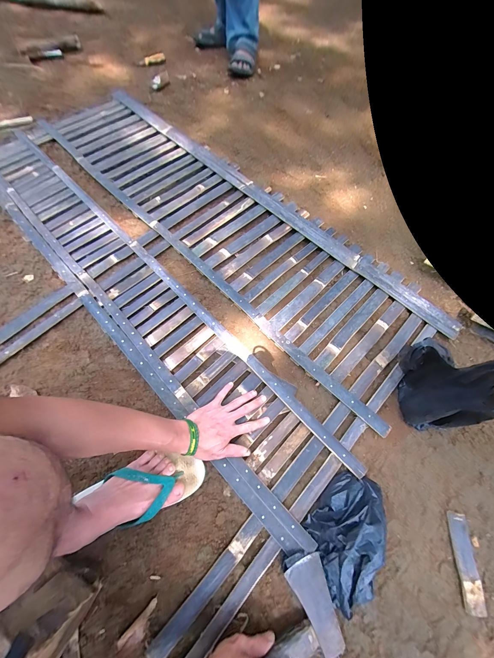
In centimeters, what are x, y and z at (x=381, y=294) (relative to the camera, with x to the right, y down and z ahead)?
(36.0, -9.1, 64.2)

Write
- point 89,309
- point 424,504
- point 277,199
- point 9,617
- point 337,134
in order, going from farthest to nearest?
point 337,134 > point 277,199 > point 89,309 > point 424,504 > point 9,617

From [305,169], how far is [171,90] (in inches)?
27.82

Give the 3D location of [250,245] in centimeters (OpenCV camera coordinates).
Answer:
(1.0, -24.7, 71.2)

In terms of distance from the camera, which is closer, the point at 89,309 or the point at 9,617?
the point at 9,617

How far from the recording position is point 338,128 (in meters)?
0.992

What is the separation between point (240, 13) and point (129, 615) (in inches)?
73.74

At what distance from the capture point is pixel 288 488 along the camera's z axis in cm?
46.7

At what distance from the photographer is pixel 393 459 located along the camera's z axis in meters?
0.503

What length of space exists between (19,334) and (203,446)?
539 mm

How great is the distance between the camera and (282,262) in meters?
0.701

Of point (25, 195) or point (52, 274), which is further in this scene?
point (25, 195)

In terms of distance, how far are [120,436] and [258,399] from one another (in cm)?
27.1

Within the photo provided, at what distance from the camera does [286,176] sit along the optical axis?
33.48 inches

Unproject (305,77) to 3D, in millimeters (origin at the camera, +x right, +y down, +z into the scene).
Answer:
(279, -1194, 1139)

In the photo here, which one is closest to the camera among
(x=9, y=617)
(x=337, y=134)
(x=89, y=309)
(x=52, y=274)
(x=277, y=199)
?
(x=9, y=617)

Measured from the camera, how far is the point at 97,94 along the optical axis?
99.4 centimetres

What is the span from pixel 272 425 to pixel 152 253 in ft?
1.873

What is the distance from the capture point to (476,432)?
520mm

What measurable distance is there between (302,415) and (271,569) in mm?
270

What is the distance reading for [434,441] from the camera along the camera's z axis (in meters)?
0.517

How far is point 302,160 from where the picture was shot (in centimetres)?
89.4

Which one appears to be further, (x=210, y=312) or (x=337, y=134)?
(x=337, y=134)
